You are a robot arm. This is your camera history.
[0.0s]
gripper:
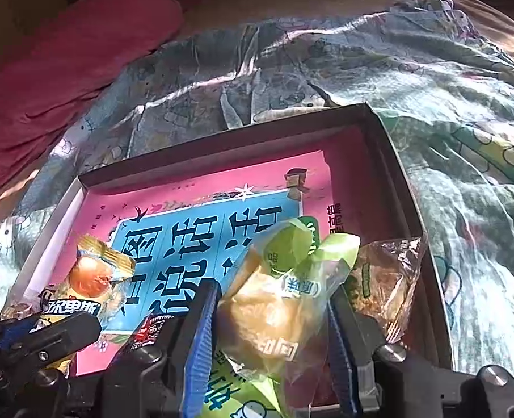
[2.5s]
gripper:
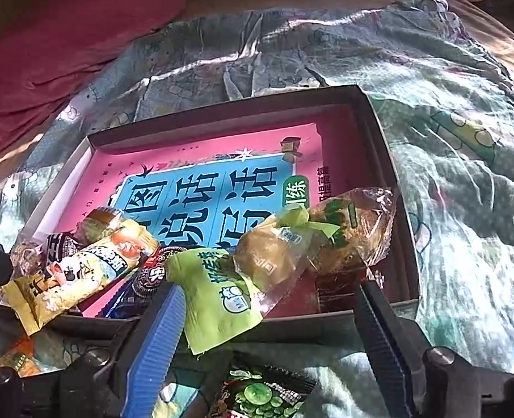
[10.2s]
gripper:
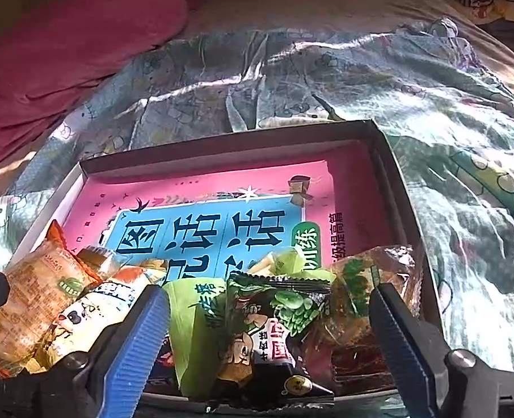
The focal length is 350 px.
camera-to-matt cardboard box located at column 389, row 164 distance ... 24.1 cm
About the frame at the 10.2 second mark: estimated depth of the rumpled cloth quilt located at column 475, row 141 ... 29.2 cm
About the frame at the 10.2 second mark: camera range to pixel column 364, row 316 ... 14.9 cm
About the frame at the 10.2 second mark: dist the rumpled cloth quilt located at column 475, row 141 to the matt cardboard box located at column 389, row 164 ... 13.4 cm
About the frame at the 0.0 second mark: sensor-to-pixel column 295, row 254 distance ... 11.3 cm
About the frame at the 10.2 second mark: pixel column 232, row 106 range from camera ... 42.3 cm
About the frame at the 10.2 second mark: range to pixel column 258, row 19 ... 91.4 cm
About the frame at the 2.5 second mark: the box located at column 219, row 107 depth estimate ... 33.3 cm
